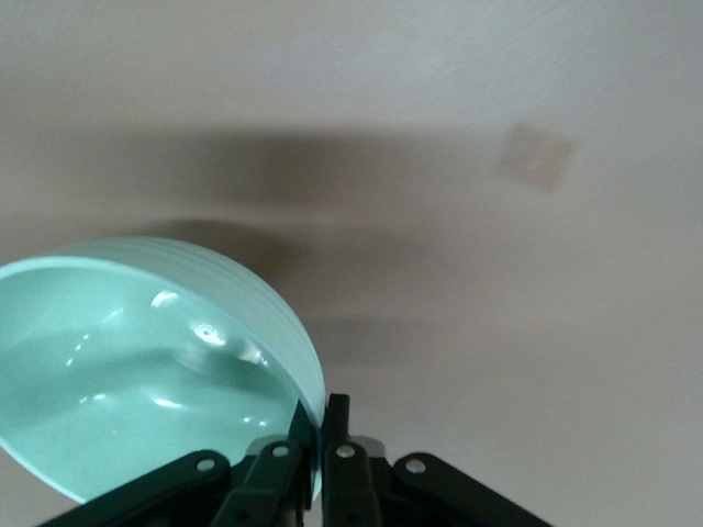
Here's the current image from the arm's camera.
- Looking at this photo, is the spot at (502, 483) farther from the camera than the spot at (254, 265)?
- Yes
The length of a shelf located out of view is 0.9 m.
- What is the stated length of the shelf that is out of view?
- The stated length of the shelf is 0.9 m.
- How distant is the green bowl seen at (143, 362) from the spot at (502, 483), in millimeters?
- Approx. 216 millimeters
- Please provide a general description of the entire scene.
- A black gripper grasps the rim of a tilted, pale mint-green bowl at the lower left. Behind it is a plain, light grey surface with soft, dark shadows. A faint, pinkish-beige square patch is visible on that surface towards the upper right.
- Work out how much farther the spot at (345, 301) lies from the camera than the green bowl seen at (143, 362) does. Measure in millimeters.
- Approx. 28 millimeters
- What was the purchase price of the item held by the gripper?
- The photo cannot show its price.
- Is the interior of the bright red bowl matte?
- The bowl is pale mint green rather than red, and its interior is glossy.
